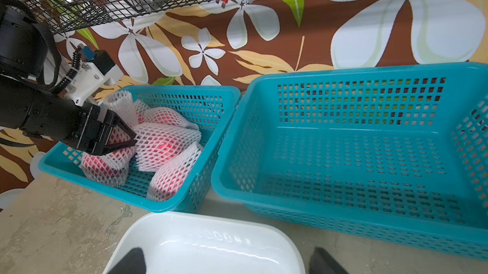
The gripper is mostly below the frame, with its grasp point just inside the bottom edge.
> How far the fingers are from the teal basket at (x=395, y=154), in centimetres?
38.2 cm
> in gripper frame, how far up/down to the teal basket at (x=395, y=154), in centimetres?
9.8 cm down
